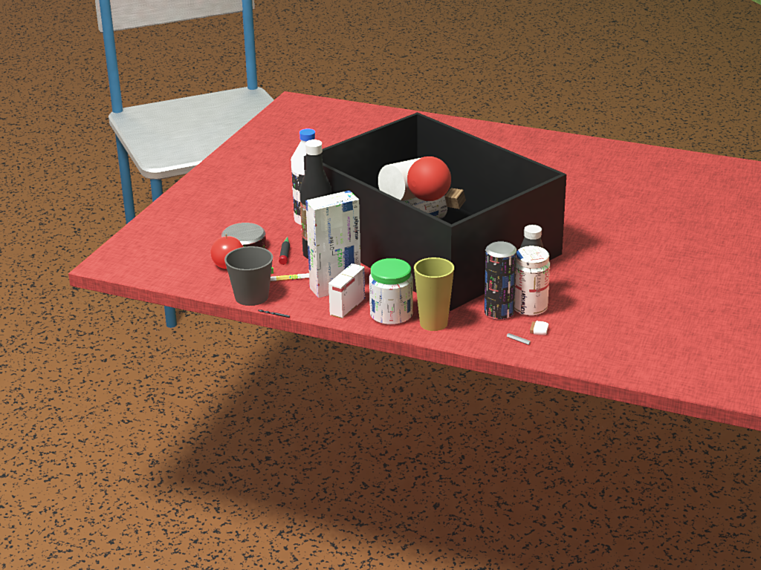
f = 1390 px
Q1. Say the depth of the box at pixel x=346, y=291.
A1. 2.45 m

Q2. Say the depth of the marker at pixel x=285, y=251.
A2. 2.64 m

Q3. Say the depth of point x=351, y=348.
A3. 3.54 m

